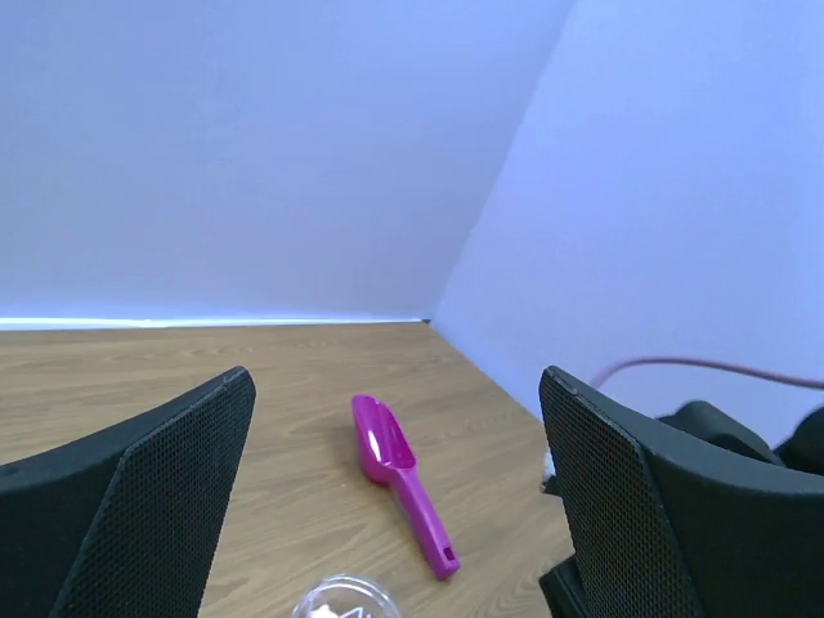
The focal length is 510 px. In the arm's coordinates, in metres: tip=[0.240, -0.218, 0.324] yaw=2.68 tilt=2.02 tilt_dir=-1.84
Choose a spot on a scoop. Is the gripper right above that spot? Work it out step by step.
Scoop: at (388, 457)
Where the gripper would land: below the picture
Gap right in the picture ≈ 0.083 m
Gap up in the picture ≈ 0.333 m
Picture right, in the arm's axes = (cos(yaw), sin(yaw)) = (cos(2.68), sin(2.68)) = (-0.895, 0.445)
Picture up, in the arm's axes = (-sin(yaw), cos(yaw)) = (-0.445, -0.895)
Move = gap right × picture right + gap up × picture up = 0.083 × (-0.895, 0.445) + 0.333 × (-0.445, -0.895) = (-0.222, -0.261) m
Goal = tip + move = (0.240, -0.218) + (-0.222, -0.261) = (0.018, -0.479) m
Length of the move = √((-0.222)² + (-0.261)²) = 0.343 m
Lined up (within 0.02 m)? 0.343 ≥ 0.02, so no
